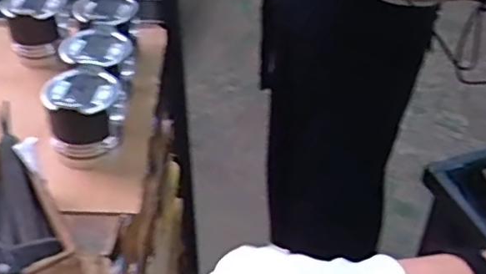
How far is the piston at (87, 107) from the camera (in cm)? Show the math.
Edge pixels: (82, 66), (82, 159)
Real size ≈ 12.5 cm
Size in pixels = 159 − 66 = 93 px
Focal length ≈ 580 px
Distance from the camera = focal length × real size / size in pixels = 580 × 12.5 / 93 = 78.0 cm
